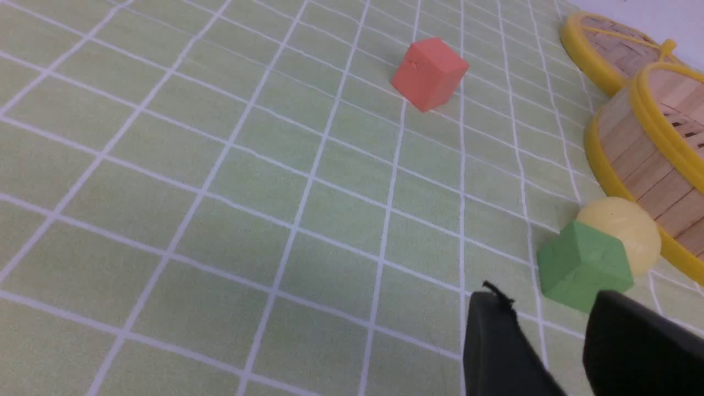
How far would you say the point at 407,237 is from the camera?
27.7 centimetres

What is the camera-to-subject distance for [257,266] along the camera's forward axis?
228mm

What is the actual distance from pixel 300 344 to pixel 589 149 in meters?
0.320

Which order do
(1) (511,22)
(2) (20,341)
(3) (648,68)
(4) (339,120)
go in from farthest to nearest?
(1) (511,22), (3) (648,68), (4) (339,120), (2) (20,341)

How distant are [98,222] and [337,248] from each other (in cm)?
10.9

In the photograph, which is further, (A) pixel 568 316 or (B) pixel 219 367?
(A) pixel 568 316

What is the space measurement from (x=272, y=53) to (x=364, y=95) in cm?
7.0

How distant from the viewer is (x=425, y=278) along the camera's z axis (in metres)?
0.263

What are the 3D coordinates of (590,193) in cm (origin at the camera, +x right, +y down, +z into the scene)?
(18.1, -0.8, 38.3)

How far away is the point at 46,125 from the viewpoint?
0.764ft

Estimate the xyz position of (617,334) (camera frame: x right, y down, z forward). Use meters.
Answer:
(0.055, 0.028, 0.106)

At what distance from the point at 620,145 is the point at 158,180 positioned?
0.338 m

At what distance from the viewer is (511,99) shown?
0.436m

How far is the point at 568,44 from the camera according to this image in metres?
0.554

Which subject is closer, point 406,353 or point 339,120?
point 406,353

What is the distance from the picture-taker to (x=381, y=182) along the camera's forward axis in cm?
29.9

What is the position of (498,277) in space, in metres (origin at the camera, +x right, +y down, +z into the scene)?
(0.082, 0.042, 0.285)

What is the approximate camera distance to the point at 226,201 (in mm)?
245

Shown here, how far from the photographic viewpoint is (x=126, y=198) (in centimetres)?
22.4

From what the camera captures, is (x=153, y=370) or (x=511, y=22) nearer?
(x=153, y=370)

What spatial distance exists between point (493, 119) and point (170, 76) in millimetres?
246

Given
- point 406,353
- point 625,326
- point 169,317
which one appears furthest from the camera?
point 406,353

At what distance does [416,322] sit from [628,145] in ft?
0.815
